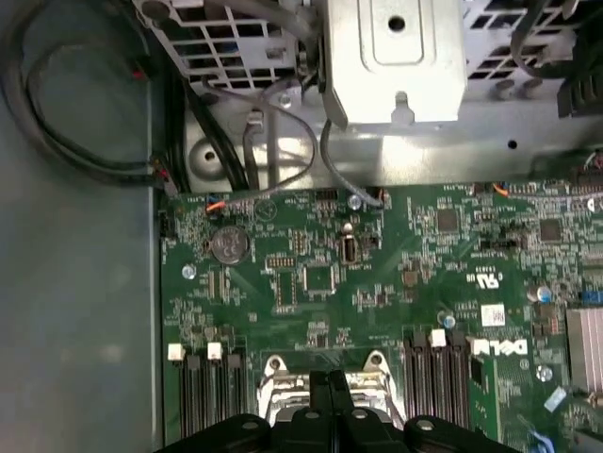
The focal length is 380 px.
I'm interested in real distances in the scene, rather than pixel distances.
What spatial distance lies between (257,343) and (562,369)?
0.556 feet

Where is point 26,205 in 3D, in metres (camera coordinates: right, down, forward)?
(-0.084, -0.008, 0.113)

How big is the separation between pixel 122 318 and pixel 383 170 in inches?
6.39

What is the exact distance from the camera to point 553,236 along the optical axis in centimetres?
20.9

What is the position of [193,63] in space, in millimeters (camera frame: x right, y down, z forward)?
(-54, -85, 189)

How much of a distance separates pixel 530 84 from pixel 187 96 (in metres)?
0.210

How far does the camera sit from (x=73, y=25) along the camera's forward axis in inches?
5.13

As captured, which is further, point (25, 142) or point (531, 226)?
point (531, 226)

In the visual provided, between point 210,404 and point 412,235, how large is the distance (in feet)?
0.475

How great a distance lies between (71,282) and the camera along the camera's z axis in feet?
0.440

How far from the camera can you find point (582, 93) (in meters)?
0.157

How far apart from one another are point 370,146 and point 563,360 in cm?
16.2

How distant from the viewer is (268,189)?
0.692ft

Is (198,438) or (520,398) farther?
(520,398)

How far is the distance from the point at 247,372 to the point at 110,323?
7.9 centimetres

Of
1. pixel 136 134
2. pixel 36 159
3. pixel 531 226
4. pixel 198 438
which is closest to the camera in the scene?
pixel 198 438

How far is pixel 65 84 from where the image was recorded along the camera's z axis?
132 mm

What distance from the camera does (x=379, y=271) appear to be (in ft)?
0.684

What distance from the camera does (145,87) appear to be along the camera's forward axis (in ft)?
0.671

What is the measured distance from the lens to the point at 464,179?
22.5 cm

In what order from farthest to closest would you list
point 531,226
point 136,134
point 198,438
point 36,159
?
point 531,226
point 136,134
point 36,159
point 198,438

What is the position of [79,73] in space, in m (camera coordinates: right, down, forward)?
(-0.085, -0.061, 0.142)

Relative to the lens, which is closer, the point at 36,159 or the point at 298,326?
the point at 36,159
